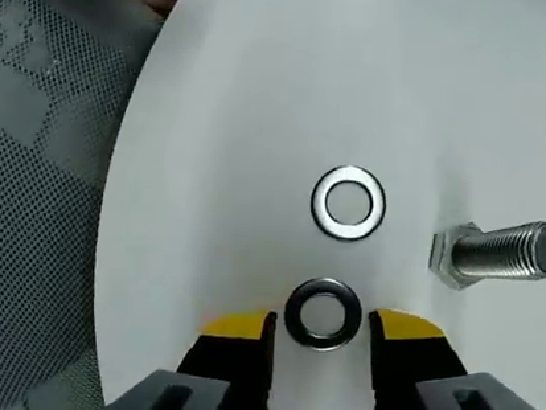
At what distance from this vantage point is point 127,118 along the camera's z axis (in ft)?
0.530

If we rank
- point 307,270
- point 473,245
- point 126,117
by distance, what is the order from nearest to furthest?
point 473,245, point 307,270, point 126,117

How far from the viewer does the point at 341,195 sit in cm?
13.0

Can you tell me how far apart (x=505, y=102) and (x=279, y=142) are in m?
0.148

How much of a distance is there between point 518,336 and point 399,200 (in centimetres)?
11.1

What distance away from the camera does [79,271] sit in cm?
16.3

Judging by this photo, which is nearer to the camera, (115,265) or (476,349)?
(476,349)

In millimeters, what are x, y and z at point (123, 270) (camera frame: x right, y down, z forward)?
(-87, 38, 142)

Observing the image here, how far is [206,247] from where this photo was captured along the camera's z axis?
136 mm

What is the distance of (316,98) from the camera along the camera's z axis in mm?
142

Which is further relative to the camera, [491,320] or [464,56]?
[464,56]

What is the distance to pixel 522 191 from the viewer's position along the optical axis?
112 mm

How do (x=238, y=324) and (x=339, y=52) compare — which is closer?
(x=238, y=324)

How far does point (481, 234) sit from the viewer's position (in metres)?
0.091

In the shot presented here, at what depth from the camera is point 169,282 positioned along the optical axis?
0.444 feet

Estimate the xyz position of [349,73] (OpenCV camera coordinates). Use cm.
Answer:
(4.2, -7.5, 14.2)

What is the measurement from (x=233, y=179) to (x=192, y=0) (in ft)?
0.546

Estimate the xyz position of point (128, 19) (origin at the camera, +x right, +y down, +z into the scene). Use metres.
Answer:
(-0.119, -0.141, 0.162)

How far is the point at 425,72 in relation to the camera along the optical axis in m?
0.135

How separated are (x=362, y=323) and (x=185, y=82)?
168mm

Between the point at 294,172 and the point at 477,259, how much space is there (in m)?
0.093

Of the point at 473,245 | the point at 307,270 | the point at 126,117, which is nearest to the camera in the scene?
the point at 473,245
